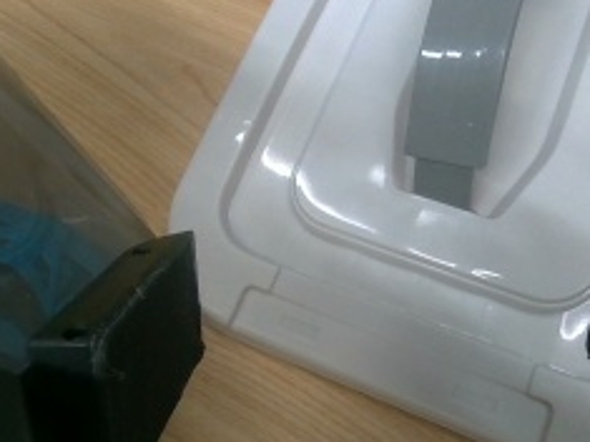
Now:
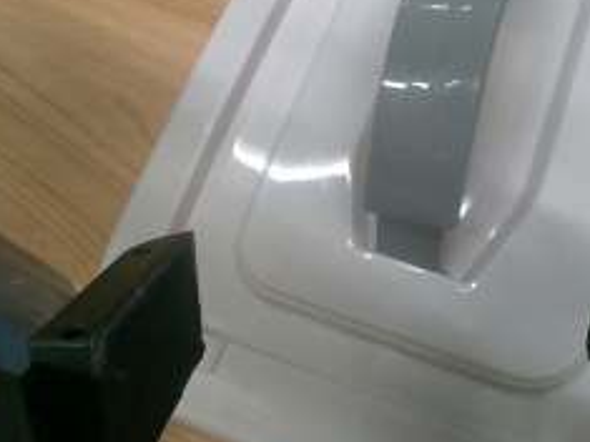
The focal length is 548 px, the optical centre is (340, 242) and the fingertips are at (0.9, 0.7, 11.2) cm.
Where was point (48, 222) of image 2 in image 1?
[122, 170]
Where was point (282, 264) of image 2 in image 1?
[330, 204]
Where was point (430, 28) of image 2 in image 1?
[463, 1]
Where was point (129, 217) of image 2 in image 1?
[193, 167]
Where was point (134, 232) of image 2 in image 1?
[197, 180]
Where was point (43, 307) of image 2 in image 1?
[115, 245]
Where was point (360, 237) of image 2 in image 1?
[399, 179]
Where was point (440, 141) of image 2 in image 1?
[470, 101]
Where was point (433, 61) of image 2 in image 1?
[466, 31]
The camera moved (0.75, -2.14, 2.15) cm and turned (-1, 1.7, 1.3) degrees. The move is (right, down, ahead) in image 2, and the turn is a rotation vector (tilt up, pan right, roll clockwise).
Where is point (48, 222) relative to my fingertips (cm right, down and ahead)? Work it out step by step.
Same point in image 1: (122, 170)
Lens distortion: small
With the camera's turn undone = (122, 170) rotated by (1, -1.7, -1.3) degrees = (101, 165)
Disparity in y = 165 - 222 = -57 px
Pixels from centre = 165 - 242 = -77 px
Depth = (focal length × move down - pixels from centre × move ahead) / disparity = (548 × (-2.14) - (-77) × 2.15) / (-57) = (-1172.72 - (-165.55)) / (-57) = -1007.17 / (-57) = 17.7 cm
Right of the camera = (x - centre x) × depth / focal length = (48 - 340) × 17.7 / 548 = -9.4 cm
Down from the camera = (y - centre y) × depth / focal length = (222 - 242) × 17.7 / 548 = -0.6 cm
From the fingertips = (right, down, depth) - fingertips = (-9.4, -0.6, 17.7) - (0.9, 0.7, 11.2) = (-10.3, -1.3, 6.5) cm
Would the fingertips close on that exact spot? no
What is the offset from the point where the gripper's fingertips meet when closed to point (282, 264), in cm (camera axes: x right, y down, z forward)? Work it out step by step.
Same point in image 1: (330, 204)
Lens distortion: small
With the camera's turn undone = (330, 204) rotated by (1, -1.7, -1.3) degrees = (313, 195)
Disparity in y = 195 - 264 = -69 px
Pixels from centre = 195 - 242 = -47 px
Depth = (focal length × move down - pixels from centre × move ahead) / disparity = (548 × (-2.14) - (-47) × 2.15) / (-69) = (-1172.72 - (-101.05)) / (-69) = -1071.67 / (-69) = 15.5 cm
Right of the camera = (x - centre x) × depth / focal length = (282 - 340) × 15.5 / 548 = -1.6 cm
Down from the camera = (y - centre y) × depth / focal length = (264 - 242) × 15.5 / 548 = 0.6 cm
From the fingertips = (right, down, depth) - fingertips = (-1.6, 0.6, 15.5) - (0.9, 0.7, 11.2) = (-2.5, -0.1, 4.3) cm
Would the fingertips close on that exact spot? no
